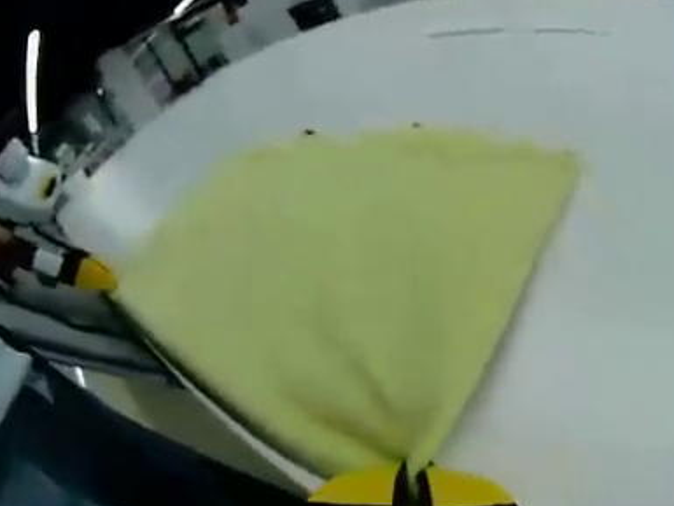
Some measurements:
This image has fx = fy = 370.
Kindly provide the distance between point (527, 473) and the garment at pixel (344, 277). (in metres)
0.120 m
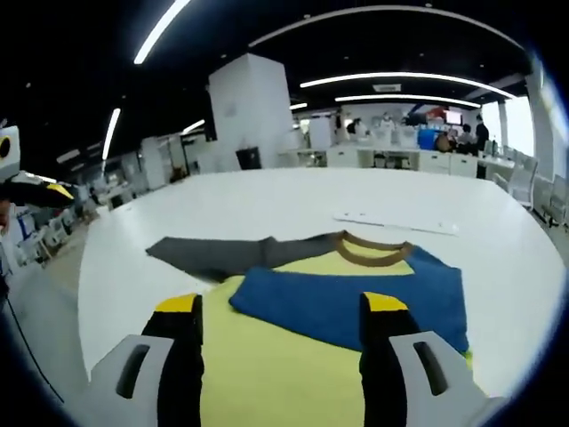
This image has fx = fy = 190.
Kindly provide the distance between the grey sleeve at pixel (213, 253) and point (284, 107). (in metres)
3.396 m
